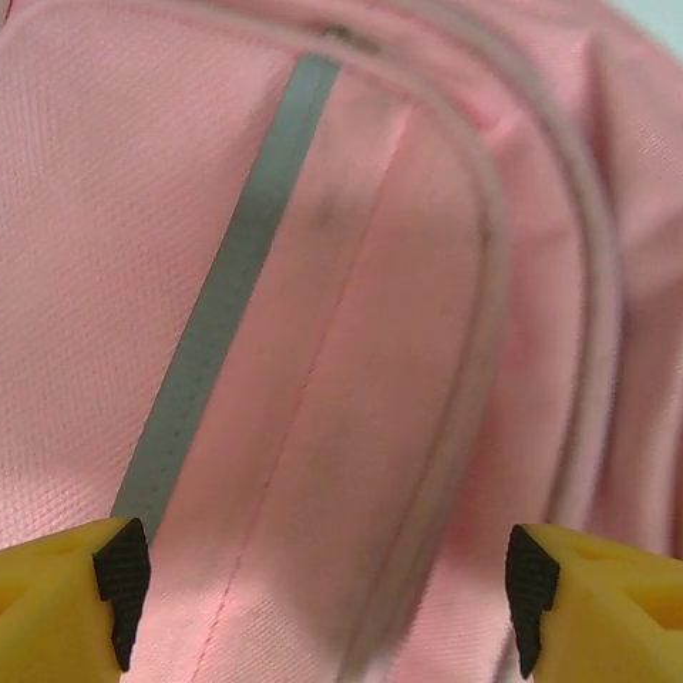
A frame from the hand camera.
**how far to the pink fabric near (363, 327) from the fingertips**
The fingertips are 1.8 in from the pink fabric near (363, 327).

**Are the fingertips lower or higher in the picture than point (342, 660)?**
The fingertips are higher in the picture.

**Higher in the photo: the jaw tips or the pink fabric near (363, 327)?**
In the photo, the pink fabric near (363, 327) appears higher than the jaw tips.

